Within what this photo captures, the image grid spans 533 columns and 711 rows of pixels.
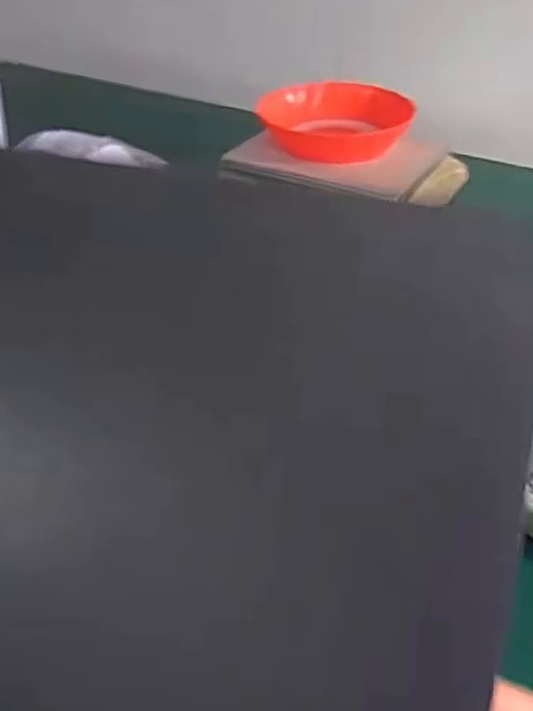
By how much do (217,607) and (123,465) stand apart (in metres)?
0.168

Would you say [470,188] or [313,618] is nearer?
[313,618]

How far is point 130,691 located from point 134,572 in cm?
10.3

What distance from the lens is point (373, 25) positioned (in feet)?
4.545

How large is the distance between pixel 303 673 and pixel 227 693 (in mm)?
77

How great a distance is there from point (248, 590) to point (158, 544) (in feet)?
0.339

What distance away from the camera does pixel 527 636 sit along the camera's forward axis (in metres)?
0.527

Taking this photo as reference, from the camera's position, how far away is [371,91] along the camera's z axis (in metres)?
0.996

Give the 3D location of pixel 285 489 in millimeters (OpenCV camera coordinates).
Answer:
(21, 140, 770)

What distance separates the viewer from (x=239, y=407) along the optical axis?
2.518 ft

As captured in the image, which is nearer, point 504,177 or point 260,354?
point 260,354

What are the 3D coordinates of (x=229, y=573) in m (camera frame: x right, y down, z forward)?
(-0.035, 0.218, 0.744)

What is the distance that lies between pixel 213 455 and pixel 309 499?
112 millimetres

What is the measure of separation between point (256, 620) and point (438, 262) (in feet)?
2.241

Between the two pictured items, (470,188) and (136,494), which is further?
(470,188)

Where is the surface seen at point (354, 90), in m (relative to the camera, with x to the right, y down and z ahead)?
(0.125, -0.375, 1.004)

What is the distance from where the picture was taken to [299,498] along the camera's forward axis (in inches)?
30.40

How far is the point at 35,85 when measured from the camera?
1.652m

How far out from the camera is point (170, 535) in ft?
2.407

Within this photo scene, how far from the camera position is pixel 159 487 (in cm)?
73.6

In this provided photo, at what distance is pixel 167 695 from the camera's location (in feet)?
2.299
